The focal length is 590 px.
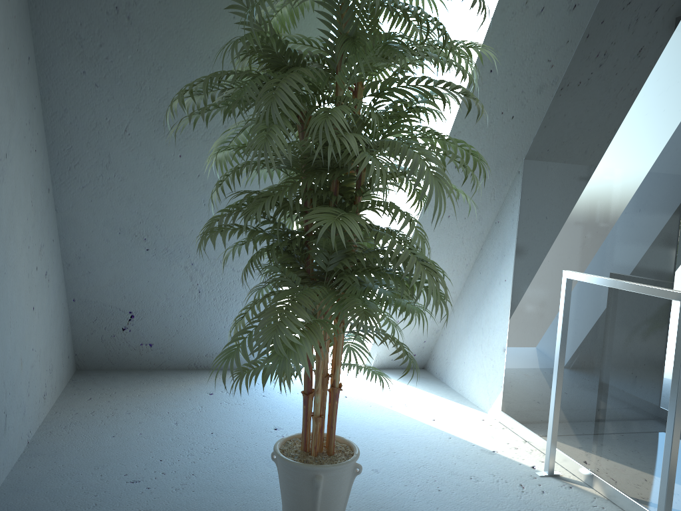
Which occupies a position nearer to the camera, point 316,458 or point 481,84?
point 316,458

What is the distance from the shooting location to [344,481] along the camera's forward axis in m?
1.87

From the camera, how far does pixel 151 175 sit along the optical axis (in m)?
2.70

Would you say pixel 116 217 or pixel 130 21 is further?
pixel 116 217

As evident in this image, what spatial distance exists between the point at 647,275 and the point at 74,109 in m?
2.33

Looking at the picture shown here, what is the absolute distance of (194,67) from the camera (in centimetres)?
239

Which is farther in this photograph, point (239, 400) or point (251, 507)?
point (239, 400)

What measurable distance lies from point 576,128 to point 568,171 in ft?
0.63

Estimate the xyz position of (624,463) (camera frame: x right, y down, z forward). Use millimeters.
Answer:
(1068, 781, 2215)

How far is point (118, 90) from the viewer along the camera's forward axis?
241 centimetres

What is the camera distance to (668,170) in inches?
81.8

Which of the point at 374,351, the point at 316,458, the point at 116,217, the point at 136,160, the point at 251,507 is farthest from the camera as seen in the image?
the point at 374,351

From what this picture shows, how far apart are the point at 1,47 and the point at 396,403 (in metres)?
2.46

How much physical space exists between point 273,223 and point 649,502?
1650 millimetres

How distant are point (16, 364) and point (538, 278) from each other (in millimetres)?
2257

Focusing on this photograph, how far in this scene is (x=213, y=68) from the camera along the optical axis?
2.41 meters

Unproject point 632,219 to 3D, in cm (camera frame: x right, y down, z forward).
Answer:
(110, -13, 223)

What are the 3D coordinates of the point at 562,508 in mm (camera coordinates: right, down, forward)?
(827, 938, 2192)

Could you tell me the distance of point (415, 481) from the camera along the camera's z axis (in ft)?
7.64

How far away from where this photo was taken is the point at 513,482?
2.38 meters

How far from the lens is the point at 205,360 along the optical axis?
363cm

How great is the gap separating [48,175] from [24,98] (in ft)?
1.65

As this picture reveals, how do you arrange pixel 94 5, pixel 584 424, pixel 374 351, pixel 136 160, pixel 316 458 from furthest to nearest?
pixel 374 351 > pixel 136 160 > pixel 584 424 > pixel 94 5 > pixel 316 458
